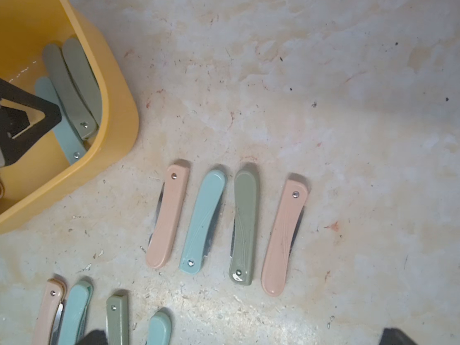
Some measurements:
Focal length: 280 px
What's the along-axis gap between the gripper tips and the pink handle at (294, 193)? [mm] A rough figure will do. 147 millimeters
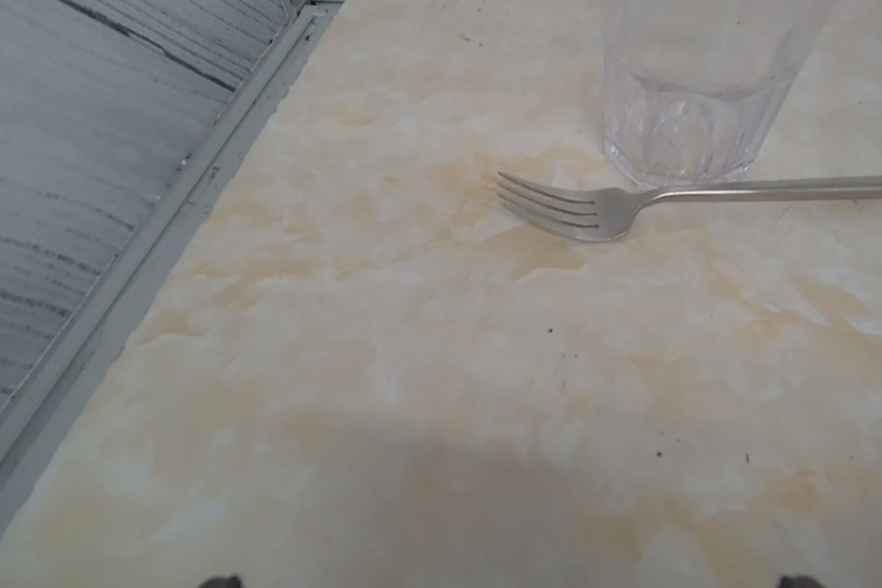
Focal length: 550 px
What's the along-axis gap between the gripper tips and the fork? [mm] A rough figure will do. 147 millimeters
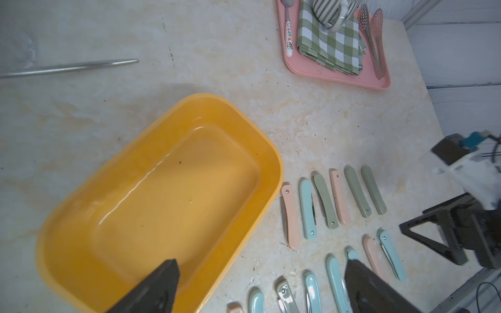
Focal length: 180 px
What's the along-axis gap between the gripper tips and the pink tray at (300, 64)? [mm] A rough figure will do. 364 millimeters
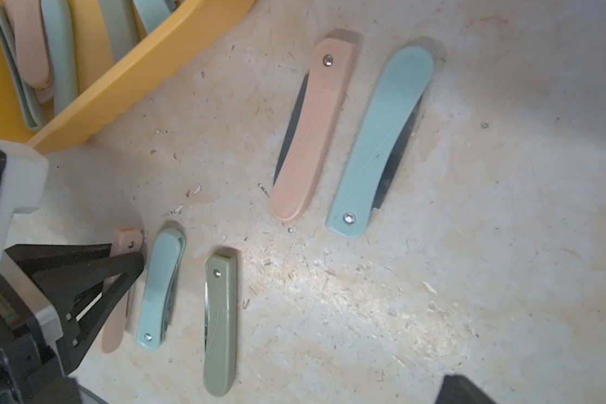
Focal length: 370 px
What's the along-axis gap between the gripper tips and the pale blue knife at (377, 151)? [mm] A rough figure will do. 112 millimeters
